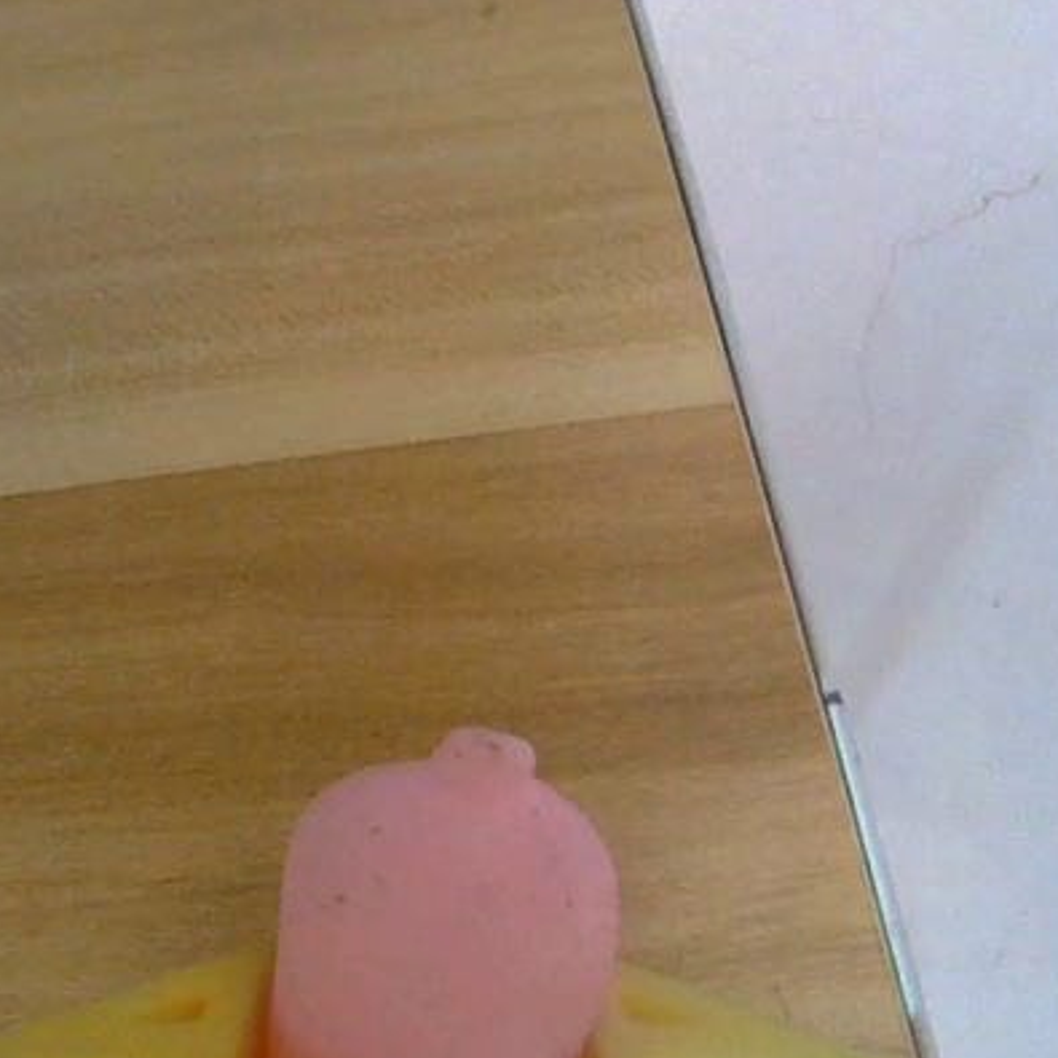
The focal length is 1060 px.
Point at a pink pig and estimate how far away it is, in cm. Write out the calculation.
Position in the image: (445, 952)
Opposite edges: (272, 993), (598, 1013)
Apparent size = √((598 - 272)² + (1013 - 993)²) = 327 px
Real size ≈ 2.4 cm
Distance = focal length × real size / apparent size = 1060 × 2.4 / 327 = 7.8 cm
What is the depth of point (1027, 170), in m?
0.335
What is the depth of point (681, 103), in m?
0.351
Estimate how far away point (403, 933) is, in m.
0.077
